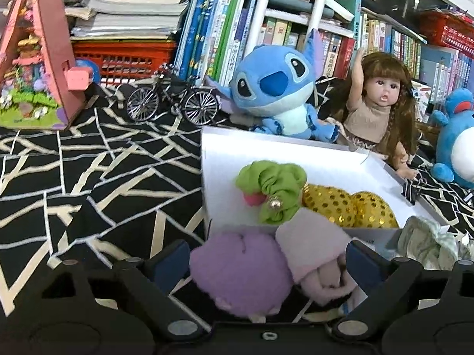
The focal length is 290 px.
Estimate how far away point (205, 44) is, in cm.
50.8
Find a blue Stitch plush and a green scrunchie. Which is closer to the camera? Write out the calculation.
Blue Stitch plush: pixel (279, 92), depth ~ 46.4 cm
Green scrunchie: pixel (271, 187), depth ~ 28.2 cm
Compare the depths: 28.2 < 46.4
Closer: green scrunchie
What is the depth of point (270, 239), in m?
0.236
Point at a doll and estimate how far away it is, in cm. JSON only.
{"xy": [378, 104], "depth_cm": 52.4}
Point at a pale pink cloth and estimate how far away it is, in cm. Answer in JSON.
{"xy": [314, 255], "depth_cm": 19.3}
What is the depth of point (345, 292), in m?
0.186
